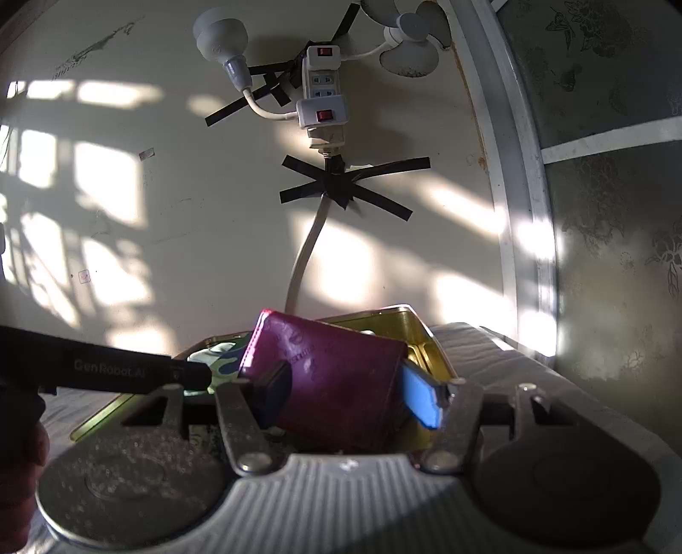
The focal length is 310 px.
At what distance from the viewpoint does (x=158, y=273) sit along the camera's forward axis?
0.456m

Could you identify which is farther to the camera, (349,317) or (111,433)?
(349,317)

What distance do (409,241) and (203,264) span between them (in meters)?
0.321

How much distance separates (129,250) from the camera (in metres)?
0.444

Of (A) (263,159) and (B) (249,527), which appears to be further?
(A) (263,159)

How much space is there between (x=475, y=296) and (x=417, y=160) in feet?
0.782

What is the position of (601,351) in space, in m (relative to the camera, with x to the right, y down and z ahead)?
(0.346, 0.080, 0.329)

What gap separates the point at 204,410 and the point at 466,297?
47.9 centimetres

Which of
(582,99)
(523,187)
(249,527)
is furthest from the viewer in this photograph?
(523,187)

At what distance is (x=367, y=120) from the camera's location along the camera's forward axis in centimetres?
43.5

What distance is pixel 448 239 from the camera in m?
0.478

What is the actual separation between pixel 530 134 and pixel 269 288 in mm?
463

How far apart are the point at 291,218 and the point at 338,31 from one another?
0.340m

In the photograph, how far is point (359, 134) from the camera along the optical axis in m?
0.439

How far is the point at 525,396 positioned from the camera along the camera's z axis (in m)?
0.079

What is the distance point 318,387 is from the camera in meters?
0.151

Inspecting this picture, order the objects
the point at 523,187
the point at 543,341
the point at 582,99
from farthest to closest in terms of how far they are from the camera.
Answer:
the point at 543,341 > the point at 523,187 > the point at 582,99

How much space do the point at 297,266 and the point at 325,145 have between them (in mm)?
182

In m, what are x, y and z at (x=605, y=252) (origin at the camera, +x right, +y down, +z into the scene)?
(0.319, -0.052, 0.299)

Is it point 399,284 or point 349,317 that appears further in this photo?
point 399,284

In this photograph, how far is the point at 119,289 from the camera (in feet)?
1.491

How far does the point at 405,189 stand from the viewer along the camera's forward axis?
0.459m

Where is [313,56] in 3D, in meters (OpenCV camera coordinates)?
(-0.049, -0.324, 0.344)
